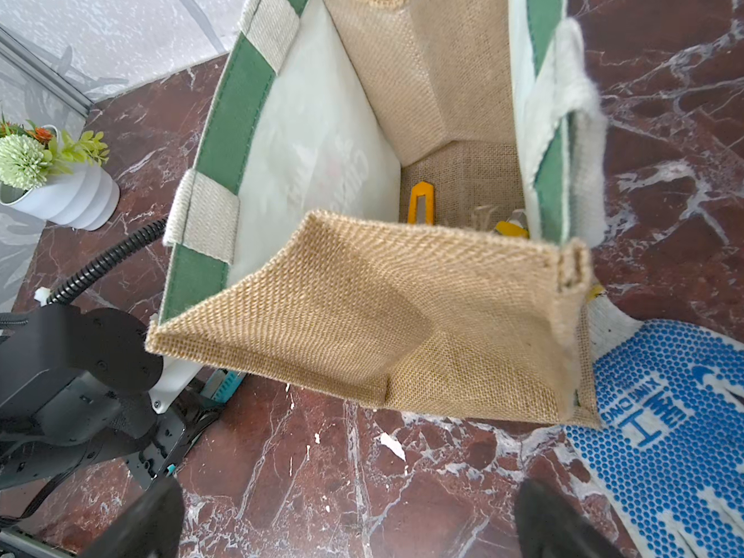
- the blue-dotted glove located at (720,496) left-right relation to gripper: right
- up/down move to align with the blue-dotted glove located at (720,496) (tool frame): down by 13 centimeters
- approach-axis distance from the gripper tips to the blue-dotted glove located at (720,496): 9 centimeters
